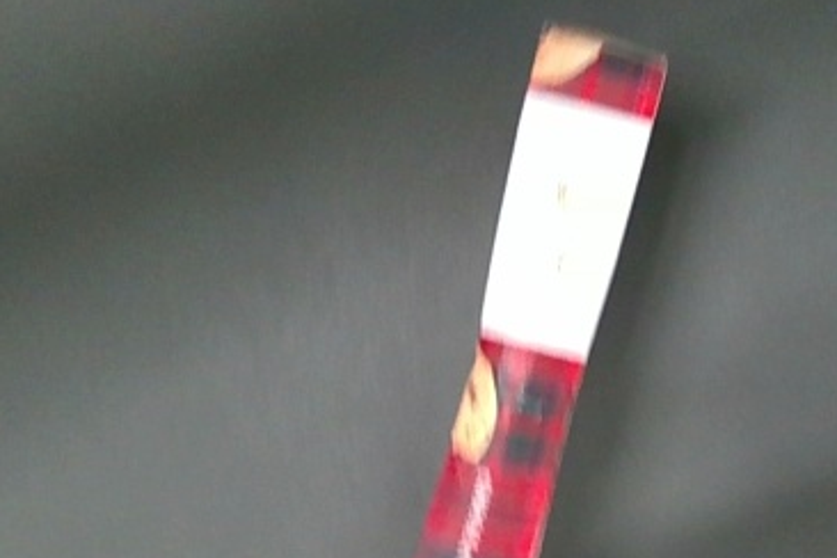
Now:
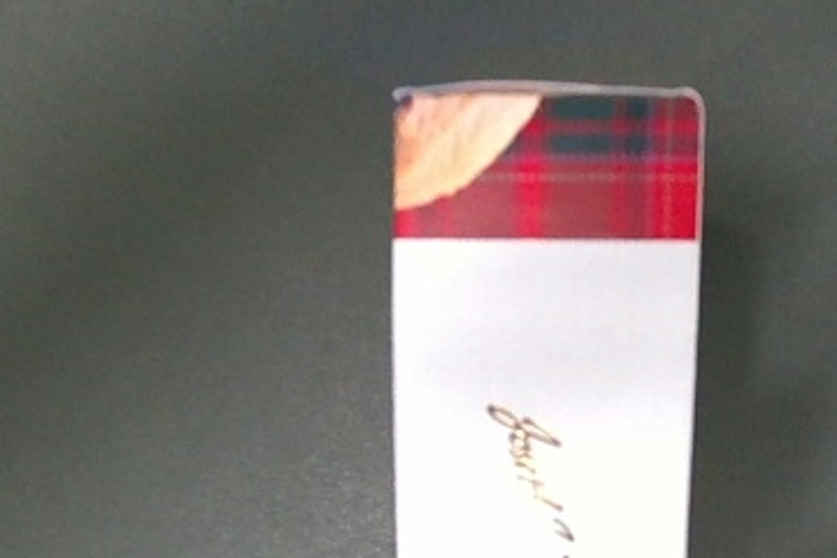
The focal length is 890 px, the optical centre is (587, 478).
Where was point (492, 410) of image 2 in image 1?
[538, 162]
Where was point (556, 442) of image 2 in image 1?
[563, 184]
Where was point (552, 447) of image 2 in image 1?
[560, 186]
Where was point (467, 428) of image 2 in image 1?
[524, 167]
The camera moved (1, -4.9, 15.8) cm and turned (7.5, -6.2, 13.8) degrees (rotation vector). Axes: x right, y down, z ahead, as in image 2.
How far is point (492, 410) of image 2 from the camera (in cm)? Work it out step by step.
In image 1: (538, 162)
Lens distortion: small
Corrected for the turn = (538, 162) rotated by (-7.5, 6.2, -13.8) degrees = (576, 297)
Parallax in y = 297 − 410 = -113 px
Pixels from centre = 297 − 478 = -181 px
Depth = (focal length × move down − pixels from centre × move ahead) ÷ parallax = (890 × (-4.9) − (-181) × 15.8) ÷ (-113) = (-4361 − (-2859.8)) ÷ (-113) = -1501.2 ÷ (-113) = 13.3 cm
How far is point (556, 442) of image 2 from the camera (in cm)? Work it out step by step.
In image 1: (563, 184)
Lens distortion: small
Corrected for the turn = (563, 184) rotated by (-7.5, 6.2, -13.8) degrees = (604, 310)
Parallax in y = 310 − 442 = -132 px
Pixels from centre = 310 − 478 = -168 px
Depth = (focal length × move down − pixels from centre × move ahead) ÷ parallax = (890 × (-4.9) − (-168) × 15.8) ÷ (-132) = (-4361 − (-2654.4)) ÷ (-132) = -1706.6 ÷ (-132) = 12.9 cm
